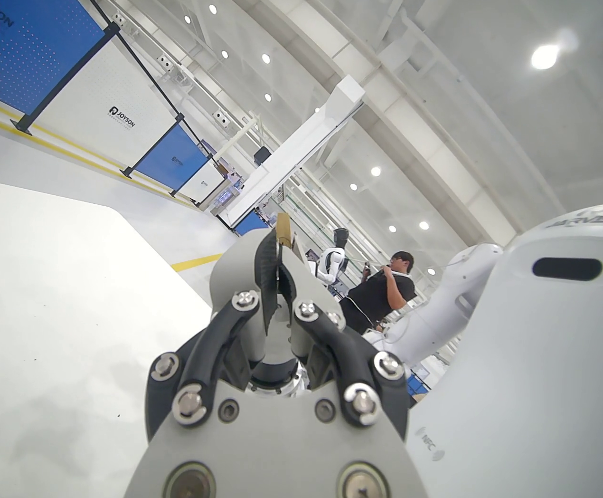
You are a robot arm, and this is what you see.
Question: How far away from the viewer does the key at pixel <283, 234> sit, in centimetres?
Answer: Its depth is about 15.4 centimetres.

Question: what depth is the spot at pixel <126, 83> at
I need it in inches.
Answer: Somewhere near 79.1 inches.

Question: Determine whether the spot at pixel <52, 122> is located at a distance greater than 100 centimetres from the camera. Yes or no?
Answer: Yes

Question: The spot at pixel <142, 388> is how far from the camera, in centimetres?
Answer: Maybe 29.3 centimetres.

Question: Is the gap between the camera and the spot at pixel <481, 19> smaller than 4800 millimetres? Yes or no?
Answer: Yes

